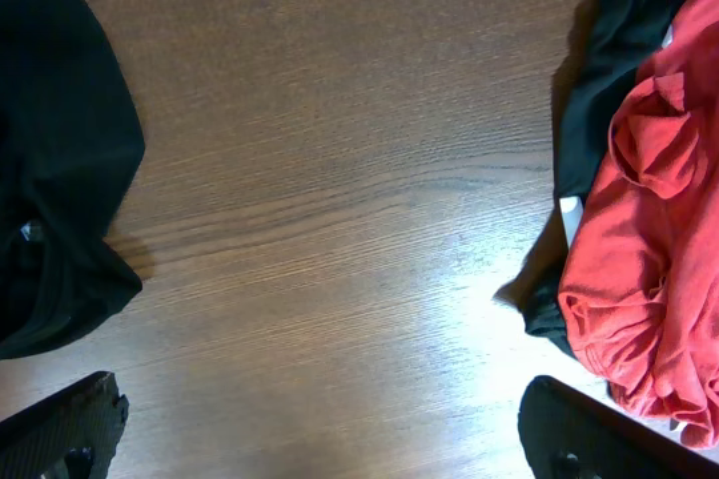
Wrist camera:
What lateral and vertical jog brings the TCP onto the line toward the black garment near [21, 144]?
A) 183 mm to the left / 15 mm up
B) 183 mm to the right / 15 mm up
-> A
Along the gripper's forward direction, how far do the fingertips have left to the black garment near [21, 144]?
A) 364 mm
B) 50 mm
C) 188 mm
D) 97 mm
-> C
